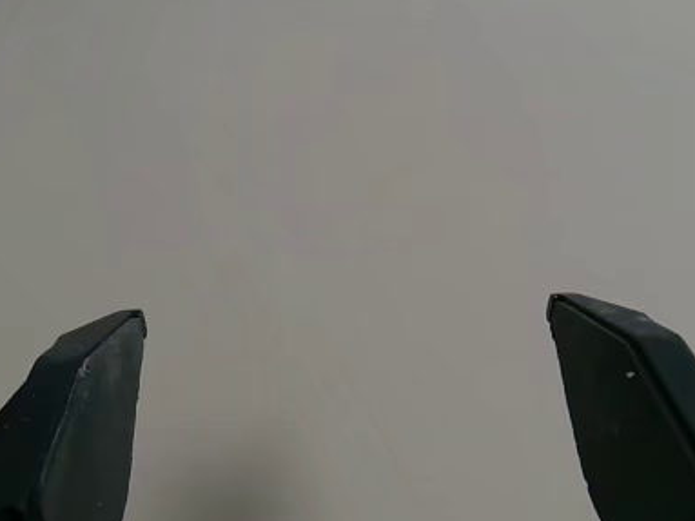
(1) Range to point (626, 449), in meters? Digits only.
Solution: 0.097
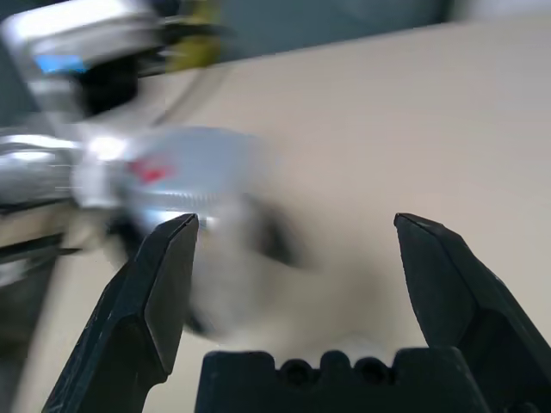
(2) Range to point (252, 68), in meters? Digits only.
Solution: 0.683
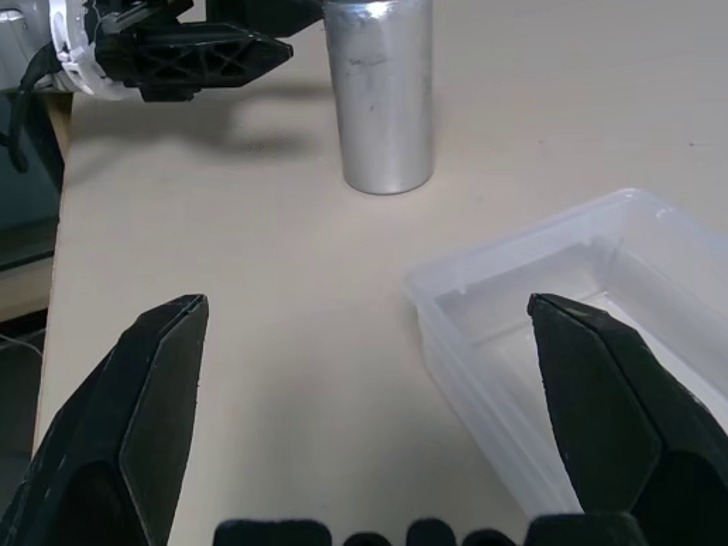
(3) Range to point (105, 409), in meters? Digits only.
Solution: 0.079
